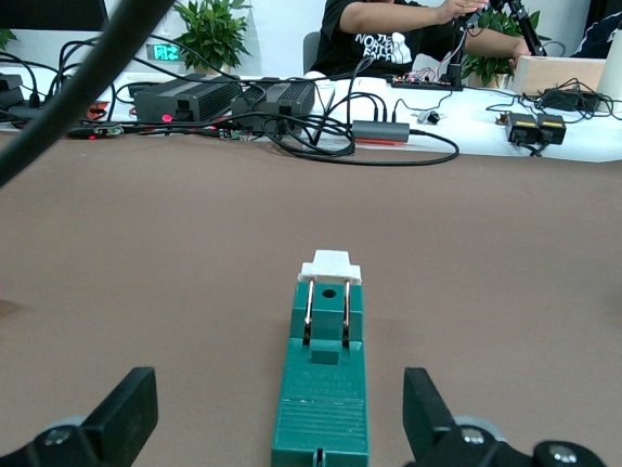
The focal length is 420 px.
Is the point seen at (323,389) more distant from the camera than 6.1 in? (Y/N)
Y
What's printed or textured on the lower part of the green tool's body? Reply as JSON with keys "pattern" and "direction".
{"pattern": "fine parallel ridges", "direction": "horizontal"}
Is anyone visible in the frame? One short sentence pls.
Yes, a person is partly visible behind the table at the top.
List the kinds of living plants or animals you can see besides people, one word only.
Plants
